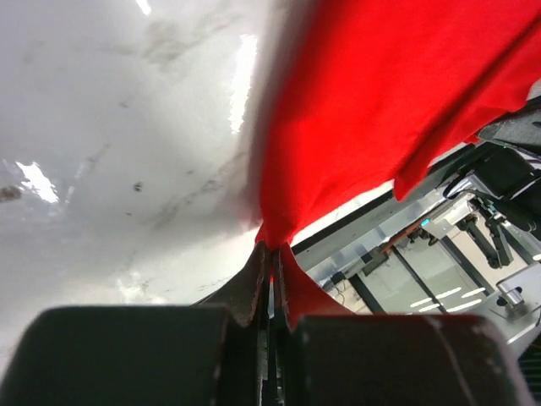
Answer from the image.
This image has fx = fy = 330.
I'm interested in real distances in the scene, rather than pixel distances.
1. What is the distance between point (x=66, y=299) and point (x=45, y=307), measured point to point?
0.006 metres
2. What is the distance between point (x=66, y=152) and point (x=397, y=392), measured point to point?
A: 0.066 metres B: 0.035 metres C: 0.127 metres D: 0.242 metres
A
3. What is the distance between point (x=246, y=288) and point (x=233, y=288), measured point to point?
0.004 metres
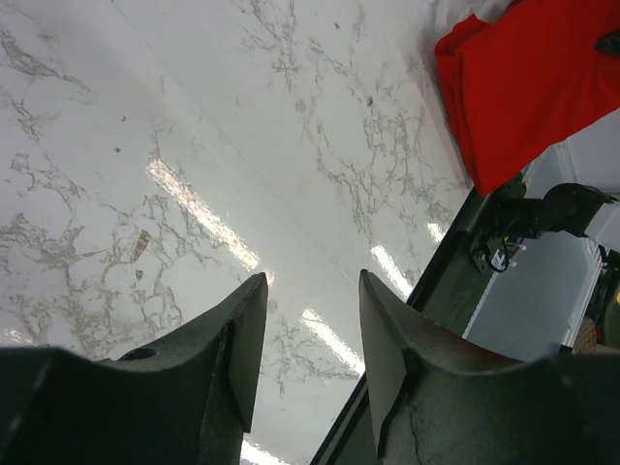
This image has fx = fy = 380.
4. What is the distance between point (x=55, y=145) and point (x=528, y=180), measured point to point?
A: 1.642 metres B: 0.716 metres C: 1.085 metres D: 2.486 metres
B
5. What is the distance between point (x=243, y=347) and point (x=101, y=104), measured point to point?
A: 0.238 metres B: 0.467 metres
A
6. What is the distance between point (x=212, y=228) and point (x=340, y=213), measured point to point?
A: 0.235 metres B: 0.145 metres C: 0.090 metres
B
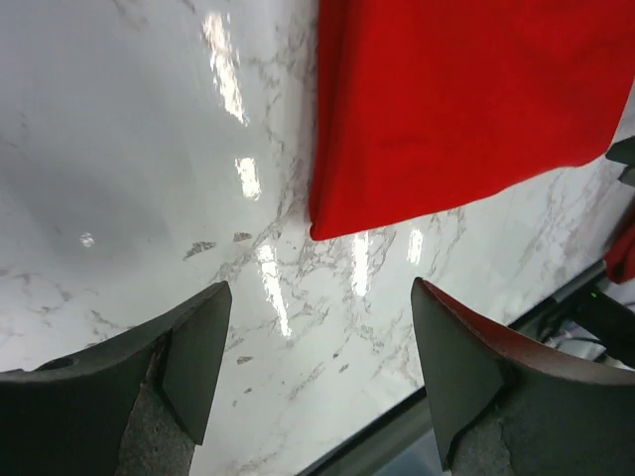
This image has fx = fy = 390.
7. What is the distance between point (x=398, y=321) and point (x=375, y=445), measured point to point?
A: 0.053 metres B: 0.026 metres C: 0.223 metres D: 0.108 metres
C
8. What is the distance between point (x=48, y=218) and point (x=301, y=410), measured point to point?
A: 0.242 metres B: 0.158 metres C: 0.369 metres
A
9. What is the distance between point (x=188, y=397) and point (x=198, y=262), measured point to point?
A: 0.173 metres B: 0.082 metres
B
